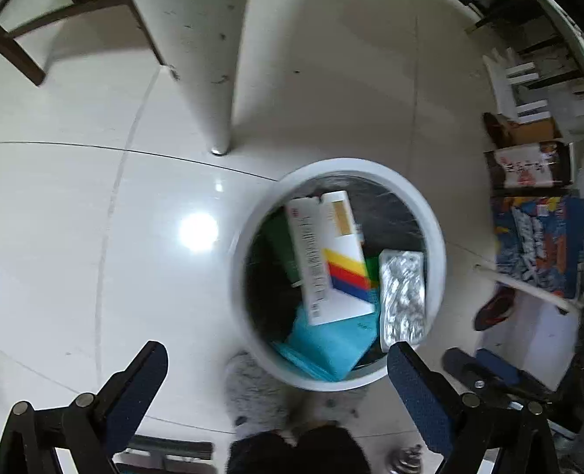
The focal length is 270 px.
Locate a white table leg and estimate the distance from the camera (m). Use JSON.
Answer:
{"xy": [208, 57], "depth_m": 0.152}

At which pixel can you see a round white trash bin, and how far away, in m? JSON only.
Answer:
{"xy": [439, 248], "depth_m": 0.283}

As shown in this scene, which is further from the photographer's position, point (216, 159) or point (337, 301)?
point (216, 159)

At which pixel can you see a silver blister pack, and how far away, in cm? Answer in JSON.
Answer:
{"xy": [401, 301], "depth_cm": 27.9}

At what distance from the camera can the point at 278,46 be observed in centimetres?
49.8

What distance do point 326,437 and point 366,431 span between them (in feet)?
0.951

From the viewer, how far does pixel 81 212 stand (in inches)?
16.81

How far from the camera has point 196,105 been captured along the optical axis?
9.35 inches

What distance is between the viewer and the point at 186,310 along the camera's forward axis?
1.594 ft

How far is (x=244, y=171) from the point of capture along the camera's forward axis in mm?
499

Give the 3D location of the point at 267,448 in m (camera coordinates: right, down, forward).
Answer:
(-0.039, 0.386, 0.375)

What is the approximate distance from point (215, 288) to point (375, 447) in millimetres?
713

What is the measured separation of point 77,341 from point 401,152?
2.871 feet

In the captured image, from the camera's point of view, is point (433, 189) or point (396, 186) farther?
point (433, 189)

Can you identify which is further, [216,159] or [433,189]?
[433,189]

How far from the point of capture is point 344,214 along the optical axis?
0.305 m

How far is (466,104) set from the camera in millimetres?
623

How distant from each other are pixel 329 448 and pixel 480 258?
65.7 cm

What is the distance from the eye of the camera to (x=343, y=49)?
53.1 centimetres

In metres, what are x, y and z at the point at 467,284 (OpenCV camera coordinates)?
(0.513, 0.123, 0.644)

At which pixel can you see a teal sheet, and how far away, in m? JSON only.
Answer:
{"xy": [330, 348], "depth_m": 0.268}
